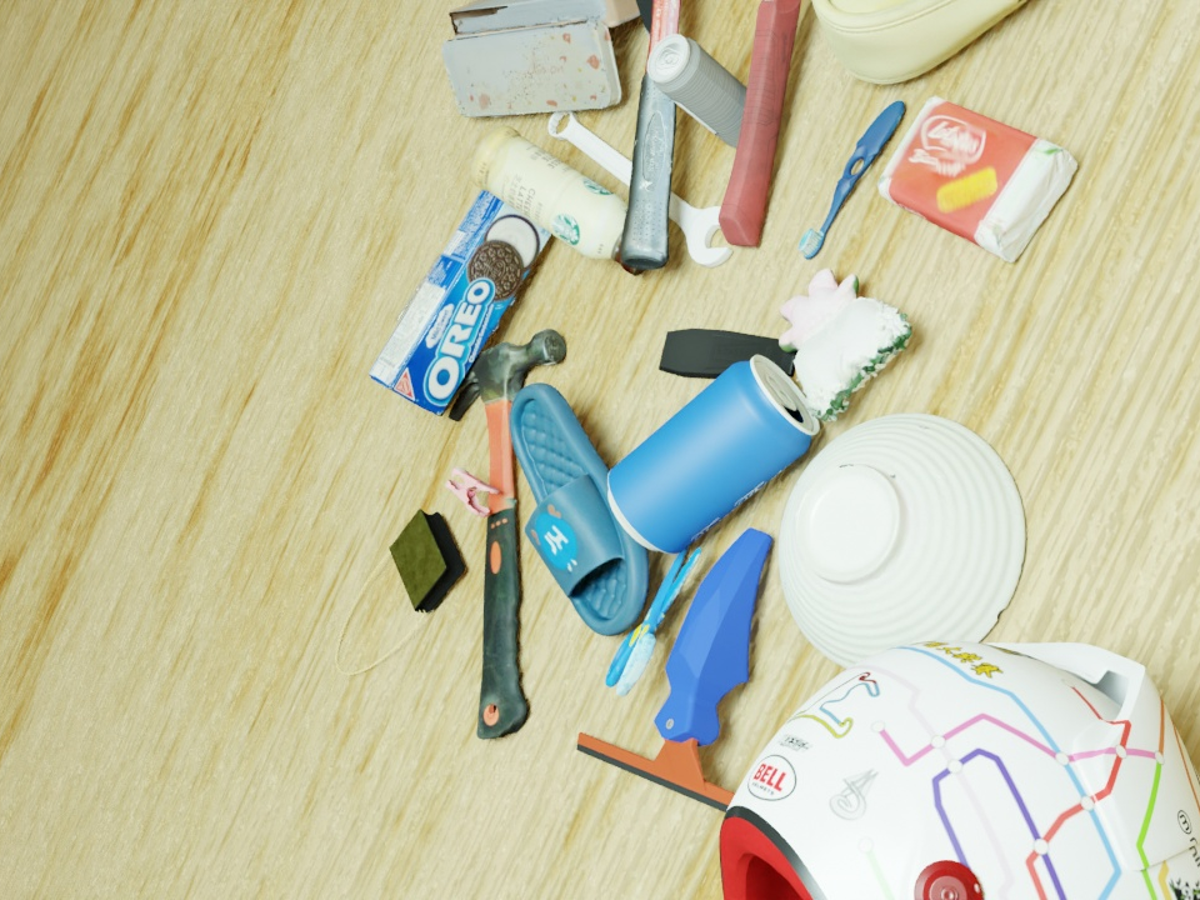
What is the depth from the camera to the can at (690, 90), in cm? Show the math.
Opposite edges: (652, 50), (742, 122)
Physical size across the view ≈ 8.8 cm
Apparent size = √((742 − 652)² + (122 − 50)²) = 115 px
Focal length ≈ 1150 px
Depth = focal length × physical size ÷ apparent size = 1150 × 8.8 ÷ 115 = 88.0 cm
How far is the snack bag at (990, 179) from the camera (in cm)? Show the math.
Opposite edges: (904, 136), (1050, 211)
Physical size across the view ≈ 11.0 cm
Apparent size = √((1050 − 904)² + (211 − 136)²) = 164 px
Depth = focal length × physical size ÷ apparent size = 1150 × 11.0 ÷ 164 = 77.1 cm
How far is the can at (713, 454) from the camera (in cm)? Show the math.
Opposite edges: (625, 531), (797, 385)
Physical size across the view ≈ 15.9 cm
Apparent size = √((797 − 625)² + (531 − 385)²) = 226 px
Depth = focal length × physical size ÷ apparent size = 1150 × 15.9 ÷ 226 = 80.9 cm
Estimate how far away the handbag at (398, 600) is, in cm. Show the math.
Opposite edges: (449, 527), (340, 673)
Physical size across the view ≈ 16.3 cm
Apparent size = √((449 − 340)² + (673 − 527)²) = 182 px
Depth = focal length × physical size ÷ apparent size = 1150 × 16.3 ÷ 182 = 103.0 cm
